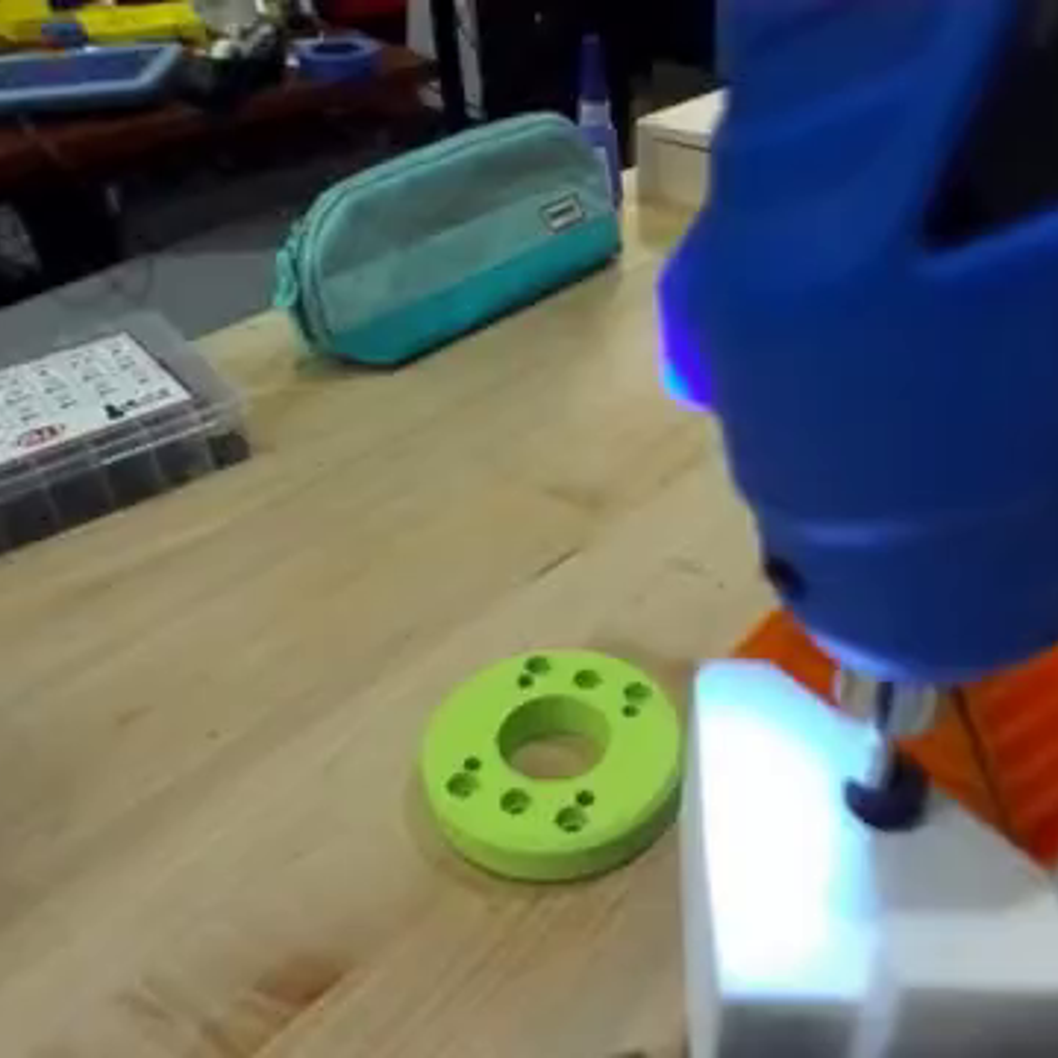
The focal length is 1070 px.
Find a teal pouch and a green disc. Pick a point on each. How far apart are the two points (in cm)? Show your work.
Teal pouch: pixel (465, 224), depth ≈ 63.5 cm
Green disc: pixel (539, 827), depth ≈ 33.3 cm
Difference across the image ≈ 28.6 cm
Depth difference = 63.5 - 33.3 = 30.2 cm
Straight-line distance = sqrt(difference across the image^2 + depth difference^2) = sqrt(28.6^2 + 30.2^2) = 41.6 cm
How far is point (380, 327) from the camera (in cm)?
59.9
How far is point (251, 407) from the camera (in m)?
0.576
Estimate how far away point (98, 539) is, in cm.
48.7
